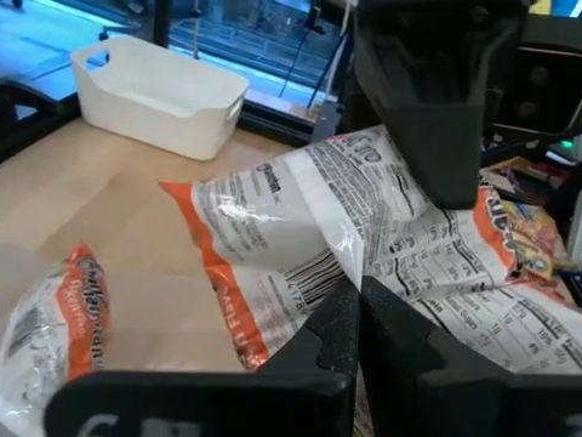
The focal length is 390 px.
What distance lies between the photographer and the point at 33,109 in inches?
19.35

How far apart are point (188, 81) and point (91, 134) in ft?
0.523

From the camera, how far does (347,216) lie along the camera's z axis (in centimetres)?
11.4

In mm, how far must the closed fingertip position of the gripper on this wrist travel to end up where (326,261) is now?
12

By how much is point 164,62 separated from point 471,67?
540 mm

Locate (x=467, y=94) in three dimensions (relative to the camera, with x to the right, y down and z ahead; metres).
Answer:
(0.061, -0.043, 0.132)

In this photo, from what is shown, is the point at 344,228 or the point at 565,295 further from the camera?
the point at 565,295

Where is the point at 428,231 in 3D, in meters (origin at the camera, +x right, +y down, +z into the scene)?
(0.043, 0.004, 0.119)

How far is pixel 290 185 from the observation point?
0.395 ft

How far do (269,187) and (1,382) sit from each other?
0.219 m

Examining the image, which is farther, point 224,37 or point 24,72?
point 224,37

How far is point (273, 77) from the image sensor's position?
3.178 m

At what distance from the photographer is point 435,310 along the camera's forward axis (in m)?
0.111

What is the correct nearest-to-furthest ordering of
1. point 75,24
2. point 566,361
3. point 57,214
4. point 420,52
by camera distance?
1. point 566,361
2. point 420,52
3. point 57,214
4. point 75,24

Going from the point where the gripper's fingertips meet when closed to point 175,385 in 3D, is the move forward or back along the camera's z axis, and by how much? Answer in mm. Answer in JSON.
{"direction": "back", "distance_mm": 73}

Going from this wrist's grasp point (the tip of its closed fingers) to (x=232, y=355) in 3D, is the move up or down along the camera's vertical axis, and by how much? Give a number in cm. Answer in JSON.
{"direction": "down", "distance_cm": 9.2}

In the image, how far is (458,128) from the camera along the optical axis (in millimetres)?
126

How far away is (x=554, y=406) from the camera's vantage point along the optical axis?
3.4 cm

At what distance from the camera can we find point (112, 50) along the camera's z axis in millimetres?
559

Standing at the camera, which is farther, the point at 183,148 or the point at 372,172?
the point at 183,148

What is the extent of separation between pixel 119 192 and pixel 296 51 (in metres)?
2.996

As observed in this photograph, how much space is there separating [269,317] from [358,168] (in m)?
0.053

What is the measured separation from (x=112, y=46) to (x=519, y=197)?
2.270 feet

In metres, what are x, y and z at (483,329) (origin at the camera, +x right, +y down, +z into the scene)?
(0.054, 0.031, 0.106)

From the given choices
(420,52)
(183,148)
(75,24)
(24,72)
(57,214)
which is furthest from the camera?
(75,24)

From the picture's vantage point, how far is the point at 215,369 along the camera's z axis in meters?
0.313

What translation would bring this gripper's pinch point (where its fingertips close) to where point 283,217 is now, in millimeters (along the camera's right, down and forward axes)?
(-20, -20, 6)
